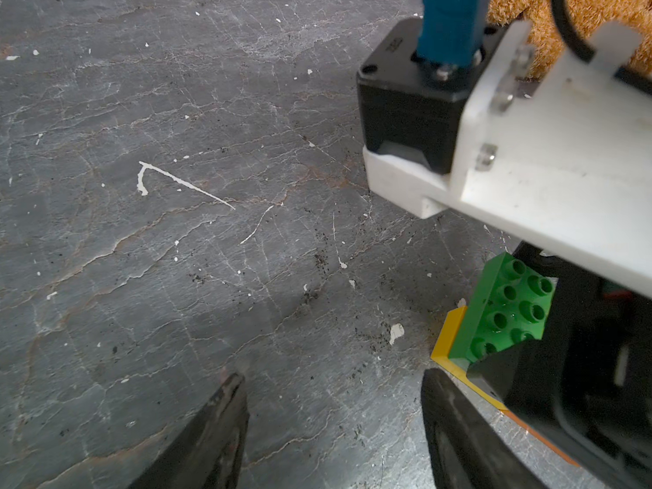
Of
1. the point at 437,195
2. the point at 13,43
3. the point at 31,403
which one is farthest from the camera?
the point at 13,43

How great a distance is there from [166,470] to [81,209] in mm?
172

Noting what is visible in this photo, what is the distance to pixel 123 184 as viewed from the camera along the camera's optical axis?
19.0 cm

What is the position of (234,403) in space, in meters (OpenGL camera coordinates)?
(-0.027, -0.043, -0.090)

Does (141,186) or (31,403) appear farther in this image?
(141,186)

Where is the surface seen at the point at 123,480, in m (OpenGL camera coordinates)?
(-0.089, -0.098, -0.140)

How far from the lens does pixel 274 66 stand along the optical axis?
9.96 inches

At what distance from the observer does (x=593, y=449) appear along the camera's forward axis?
0.232 feet

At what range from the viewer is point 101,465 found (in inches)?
5.52

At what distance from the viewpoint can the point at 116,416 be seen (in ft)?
0.483

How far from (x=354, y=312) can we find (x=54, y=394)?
15.2cm

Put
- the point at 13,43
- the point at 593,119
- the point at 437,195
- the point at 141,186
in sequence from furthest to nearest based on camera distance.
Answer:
the point at 13,43
the point at 141,186
the point at 437,195
the point at 593,119

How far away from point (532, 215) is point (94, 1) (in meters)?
0.357

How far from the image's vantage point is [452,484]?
0.204ft

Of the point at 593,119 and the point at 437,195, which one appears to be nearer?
the point at 593,119

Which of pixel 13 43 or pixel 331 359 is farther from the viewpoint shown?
pixel 13 43

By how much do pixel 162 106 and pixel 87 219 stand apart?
93 millimetres

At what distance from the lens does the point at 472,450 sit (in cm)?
6.3

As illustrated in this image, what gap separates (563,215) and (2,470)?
8.90 inches

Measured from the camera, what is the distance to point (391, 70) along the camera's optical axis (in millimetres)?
76

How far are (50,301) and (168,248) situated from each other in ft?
0.193

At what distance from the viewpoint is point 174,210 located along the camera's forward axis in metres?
0.189

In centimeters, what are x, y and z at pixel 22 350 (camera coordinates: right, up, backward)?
(-14.7, -4.8, -15.1)
